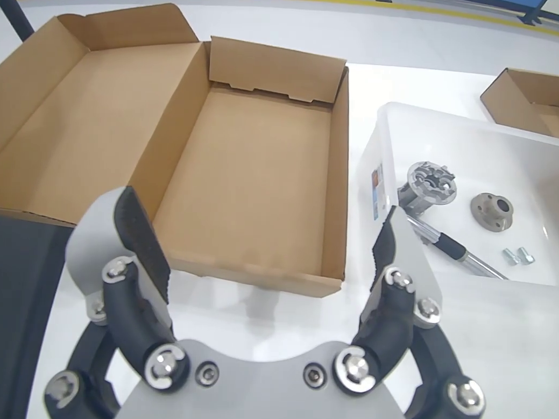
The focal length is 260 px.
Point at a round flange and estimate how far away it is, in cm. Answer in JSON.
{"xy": [493, 211], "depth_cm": 32.0}
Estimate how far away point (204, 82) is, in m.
0.386
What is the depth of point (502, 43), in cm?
166.3
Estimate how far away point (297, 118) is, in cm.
39.1
